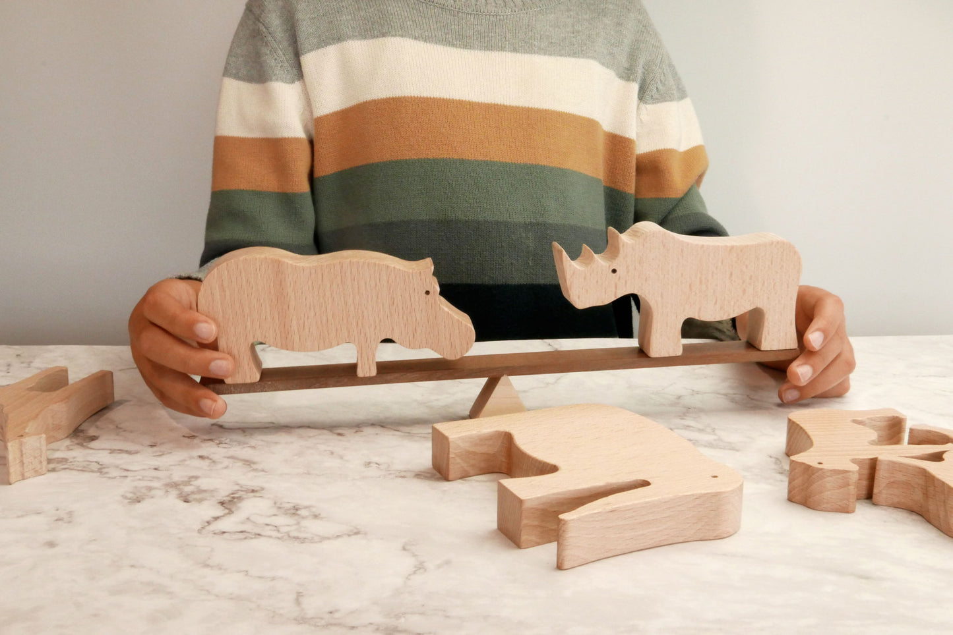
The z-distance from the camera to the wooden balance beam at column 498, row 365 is 51 centimeters.
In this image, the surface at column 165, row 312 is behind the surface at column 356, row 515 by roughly 9 centimeters.
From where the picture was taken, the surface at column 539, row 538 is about 40 centimeters away.
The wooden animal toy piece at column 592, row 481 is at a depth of 41 centimeters.
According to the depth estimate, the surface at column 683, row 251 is 51 centimeters from the camera.
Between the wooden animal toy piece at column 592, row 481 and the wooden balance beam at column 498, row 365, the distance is 12 centimeters.
